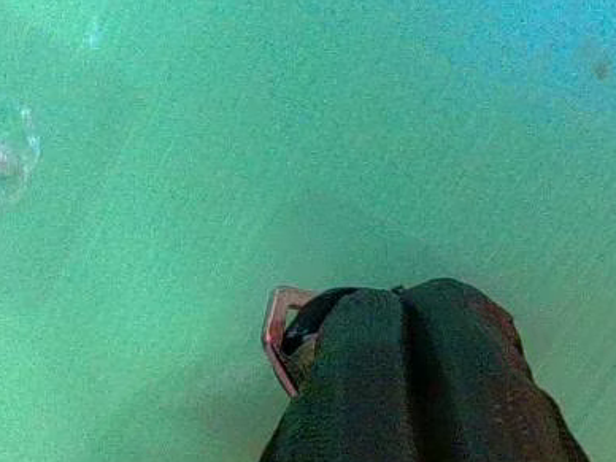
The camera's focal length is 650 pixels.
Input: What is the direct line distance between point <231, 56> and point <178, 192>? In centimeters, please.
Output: 2.9 centimeters
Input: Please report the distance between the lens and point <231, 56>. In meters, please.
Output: 0.127 meters
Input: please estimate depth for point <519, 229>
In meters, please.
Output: 0.113 meters
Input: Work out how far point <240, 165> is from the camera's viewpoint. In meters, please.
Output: 0.127 meters
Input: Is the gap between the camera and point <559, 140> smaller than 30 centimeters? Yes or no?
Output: yes
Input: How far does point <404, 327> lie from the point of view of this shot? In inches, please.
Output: 3.2 inches
